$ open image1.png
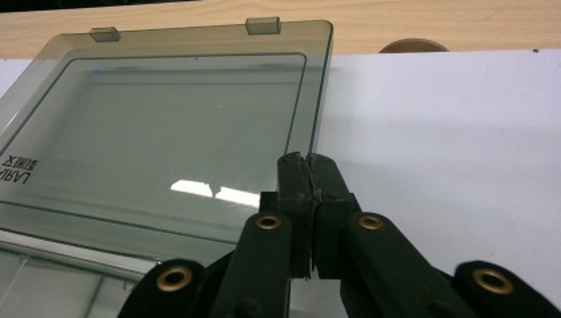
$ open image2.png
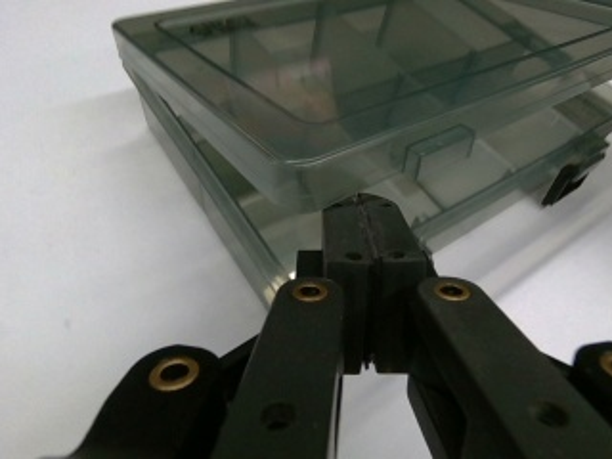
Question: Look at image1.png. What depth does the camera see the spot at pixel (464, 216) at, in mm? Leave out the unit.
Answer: 123

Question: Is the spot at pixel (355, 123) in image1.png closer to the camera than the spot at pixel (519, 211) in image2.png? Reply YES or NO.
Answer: YES.

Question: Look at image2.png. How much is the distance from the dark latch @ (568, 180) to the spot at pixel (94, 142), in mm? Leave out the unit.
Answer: 216

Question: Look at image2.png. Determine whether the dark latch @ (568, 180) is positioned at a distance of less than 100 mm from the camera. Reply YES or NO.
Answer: NO.

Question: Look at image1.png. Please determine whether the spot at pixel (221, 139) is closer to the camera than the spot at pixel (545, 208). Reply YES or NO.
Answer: NO.

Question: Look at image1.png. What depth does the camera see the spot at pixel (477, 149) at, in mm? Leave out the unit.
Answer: 135

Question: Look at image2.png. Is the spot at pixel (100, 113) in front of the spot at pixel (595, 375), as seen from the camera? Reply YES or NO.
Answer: NO.

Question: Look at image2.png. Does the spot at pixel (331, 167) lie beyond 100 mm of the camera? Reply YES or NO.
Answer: NO.

